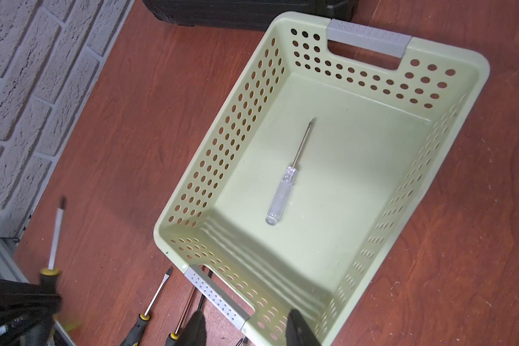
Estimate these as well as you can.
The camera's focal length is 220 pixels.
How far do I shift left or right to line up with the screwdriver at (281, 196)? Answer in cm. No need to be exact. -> Right: 4 centimetres.
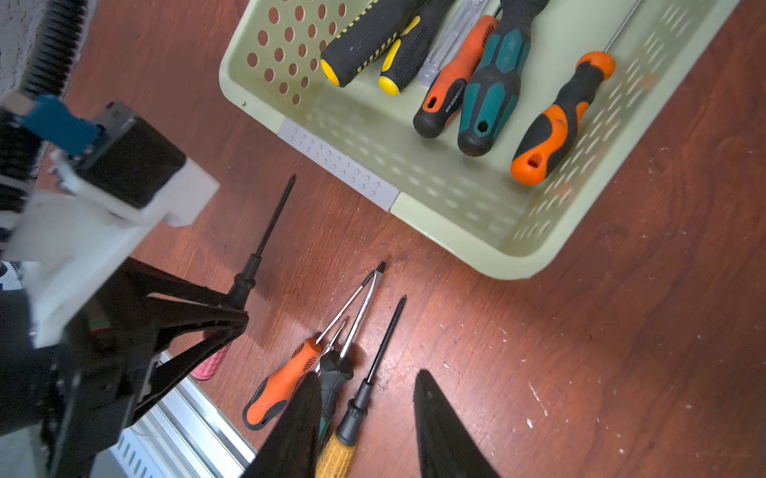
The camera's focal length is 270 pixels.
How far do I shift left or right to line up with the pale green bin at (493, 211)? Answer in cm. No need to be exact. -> Right: 8 centimetres.
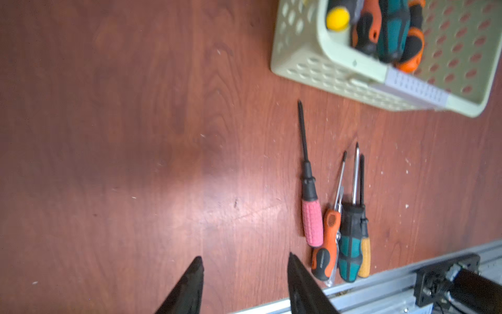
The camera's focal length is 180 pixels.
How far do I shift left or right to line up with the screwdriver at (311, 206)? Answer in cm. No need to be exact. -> Right: 7 centimetres.
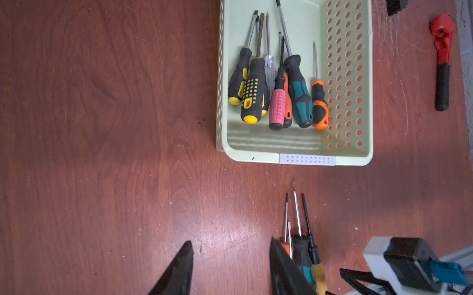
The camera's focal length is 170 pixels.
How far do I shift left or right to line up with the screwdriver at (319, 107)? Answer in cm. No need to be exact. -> Right: 14 centimetres.
